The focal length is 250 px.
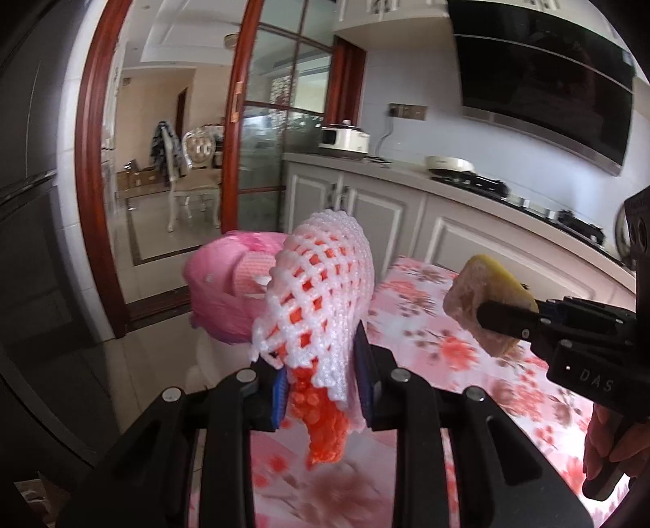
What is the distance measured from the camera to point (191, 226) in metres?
2.322

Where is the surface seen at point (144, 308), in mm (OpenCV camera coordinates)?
(-1023, 232, 1140)

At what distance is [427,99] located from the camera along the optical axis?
3.598 feet

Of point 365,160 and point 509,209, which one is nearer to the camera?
point 509,209

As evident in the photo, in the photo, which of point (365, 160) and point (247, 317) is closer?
point (247, 317)

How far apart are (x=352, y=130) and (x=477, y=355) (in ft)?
3.963

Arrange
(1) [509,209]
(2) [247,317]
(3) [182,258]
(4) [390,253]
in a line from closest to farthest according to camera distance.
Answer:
(2) [247,317]
(1) [509,209]
(4) [390,253]
(3) [182,258]

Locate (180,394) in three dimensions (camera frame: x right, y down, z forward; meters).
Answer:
(-0.048, 0.042, 0.065)

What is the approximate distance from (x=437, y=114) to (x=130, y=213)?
11.509 feet

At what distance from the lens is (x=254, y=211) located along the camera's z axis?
141.7 cm

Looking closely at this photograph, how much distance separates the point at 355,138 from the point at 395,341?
116.7cm

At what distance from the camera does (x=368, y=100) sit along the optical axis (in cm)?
136.5

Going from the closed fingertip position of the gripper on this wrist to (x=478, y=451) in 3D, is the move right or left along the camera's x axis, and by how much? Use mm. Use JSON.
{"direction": "right", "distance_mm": 41}

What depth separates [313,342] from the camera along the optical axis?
90 millimetres

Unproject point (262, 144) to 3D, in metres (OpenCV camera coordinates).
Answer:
(-0.346, -0.689, 1.256)

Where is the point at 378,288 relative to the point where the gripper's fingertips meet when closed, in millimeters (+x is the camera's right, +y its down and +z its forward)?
(106, 7, 349)

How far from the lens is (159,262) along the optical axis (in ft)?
5.268

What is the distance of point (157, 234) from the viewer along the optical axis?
2.044 metres

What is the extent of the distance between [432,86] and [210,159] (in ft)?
9.523

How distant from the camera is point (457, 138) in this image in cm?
106.7

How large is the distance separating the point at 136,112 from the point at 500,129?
222.92 inches

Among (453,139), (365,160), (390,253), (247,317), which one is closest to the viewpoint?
(247,317)

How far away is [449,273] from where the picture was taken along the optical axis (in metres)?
0.587

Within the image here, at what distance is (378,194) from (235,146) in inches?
29.17

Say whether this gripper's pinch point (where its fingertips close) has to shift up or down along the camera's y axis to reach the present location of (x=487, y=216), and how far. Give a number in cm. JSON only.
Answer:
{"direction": "up", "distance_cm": 18.8}

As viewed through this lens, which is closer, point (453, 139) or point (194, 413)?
point (194, 413)

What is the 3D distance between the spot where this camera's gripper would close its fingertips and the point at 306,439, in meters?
0.157
